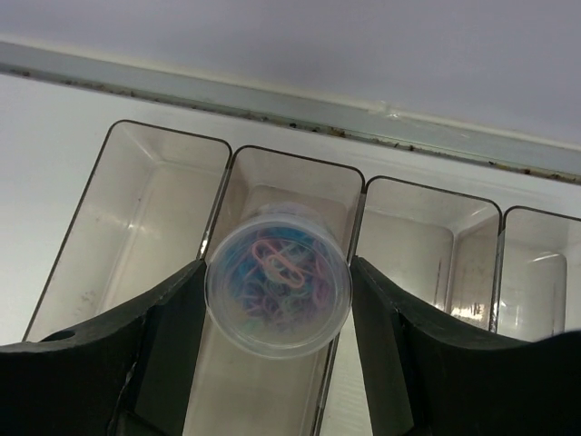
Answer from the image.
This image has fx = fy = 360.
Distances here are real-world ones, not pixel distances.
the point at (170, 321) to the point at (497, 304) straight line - 0.23 m
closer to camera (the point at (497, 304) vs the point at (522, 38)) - the point at (522, 38)
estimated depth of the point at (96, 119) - 0.29 m
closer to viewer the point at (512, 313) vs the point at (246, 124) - the point at (512, 313)
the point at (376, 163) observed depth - 0.27 m
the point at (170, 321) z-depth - 0.10 m
